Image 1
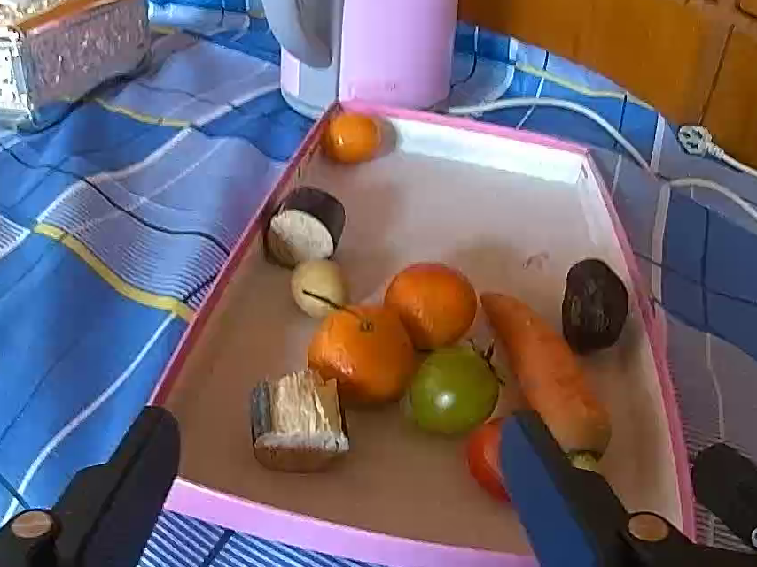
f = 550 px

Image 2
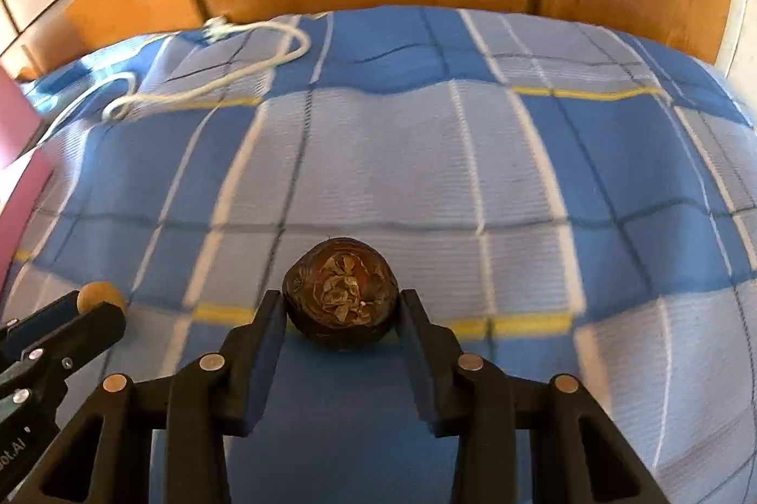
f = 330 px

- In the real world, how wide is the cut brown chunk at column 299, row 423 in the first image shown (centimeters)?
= 3.0
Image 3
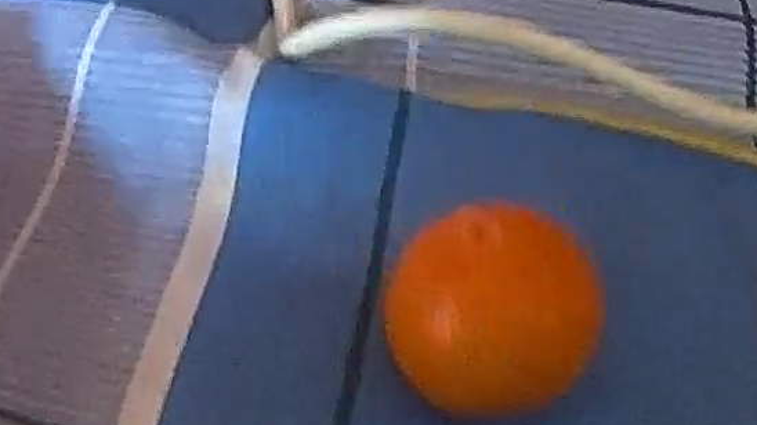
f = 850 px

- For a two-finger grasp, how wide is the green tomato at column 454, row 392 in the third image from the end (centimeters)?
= 3.4
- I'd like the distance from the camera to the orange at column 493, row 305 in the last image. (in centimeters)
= 14.0
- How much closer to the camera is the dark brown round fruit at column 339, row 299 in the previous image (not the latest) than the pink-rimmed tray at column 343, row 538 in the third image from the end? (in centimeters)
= 3.6
